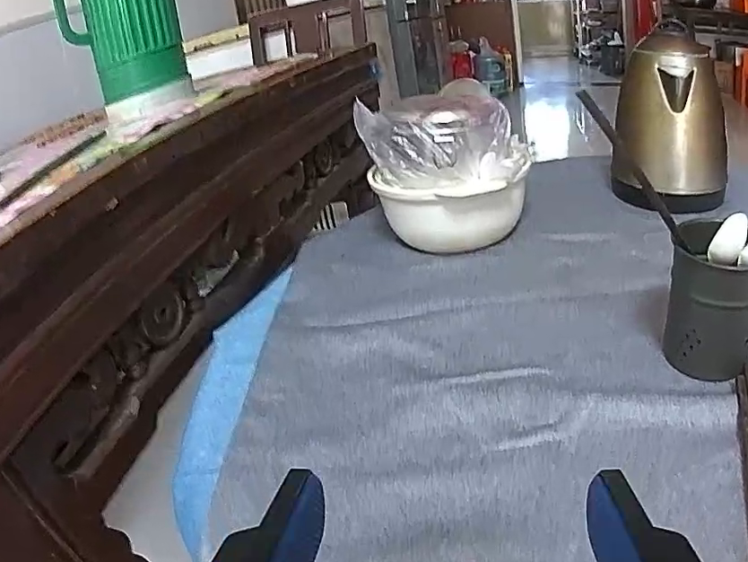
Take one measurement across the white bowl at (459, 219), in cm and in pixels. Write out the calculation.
True size ≈ 15.0 cm
Edges: (384, 212), (523, 204)
Apparent size = √((523 − 384)² + (212 − 204)²) = 139 px
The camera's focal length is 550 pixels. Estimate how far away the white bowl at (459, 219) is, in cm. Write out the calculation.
Distance from the camera = focal length × true size / apparent size = 550 × 15.0 / 139 = 59.4 cm
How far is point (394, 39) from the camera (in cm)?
249.9
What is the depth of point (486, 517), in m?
0.312
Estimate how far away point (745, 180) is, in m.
0.699
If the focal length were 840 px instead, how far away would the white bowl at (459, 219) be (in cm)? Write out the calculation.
Distance from the camera = focal length × true size / apparent size = 840 × 15.0 / 139 = 90.6 cm
